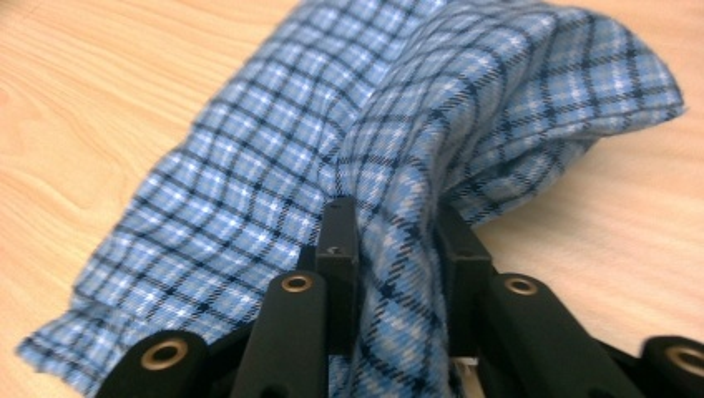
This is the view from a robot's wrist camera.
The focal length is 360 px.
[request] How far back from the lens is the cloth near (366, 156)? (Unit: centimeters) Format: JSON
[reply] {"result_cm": 10.5}
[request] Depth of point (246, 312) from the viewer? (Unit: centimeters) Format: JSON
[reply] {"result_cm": 11.0}
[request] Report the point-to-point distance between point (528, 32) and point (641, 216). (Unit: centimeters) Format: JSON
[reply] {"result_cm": 7.9}
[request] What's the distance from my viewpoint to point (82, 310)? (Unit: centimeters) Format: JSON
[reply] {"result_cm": 14.0}
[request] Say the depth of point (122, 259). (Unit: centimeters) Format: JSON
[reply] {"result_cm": 13.3}
